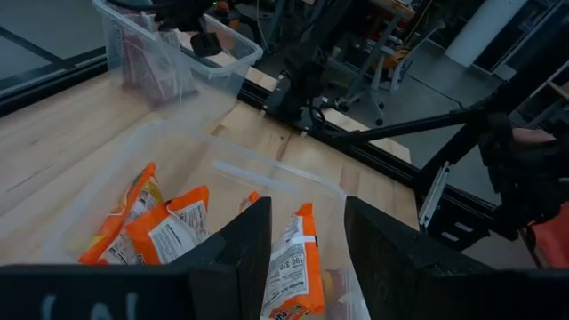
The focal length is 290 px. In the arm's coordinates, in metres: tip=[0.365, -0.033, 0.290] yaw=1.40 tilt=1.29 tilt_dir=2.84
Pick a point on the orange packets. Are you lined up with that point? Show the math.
Orange packets: at (169, 236)
Going straight down, the gripper lands: below the picture
Gap right in the picture ~ -0.056 m
Gap up in the picture ~ 0.102 m
Picture right, in the arm's axes = (cos(yaw), sin(yaw)) = (cos(1.40), sin(1.40)) = (0.170, 0.985)
Picture up, in the arm's axes = (-sin(yaw), cos(yaw)) = (-0.985, 0.170)
Move = gap right * picture right + gap up * picture up = -0.056 * (0.170, 0.985) + 0.102 * (-0.985, 0.170) = (-0.110, -0.038) m
New position = tip + move = (0.365, -0.033) + (-0.110, -0.038) = (0.255, -0.071) m
Distance to move = sqrt((-0.110)**2 + (-0.038)**2) = 0.116 m
Lined up (within 0.02 m)? 0.116 >= 0.02, so no
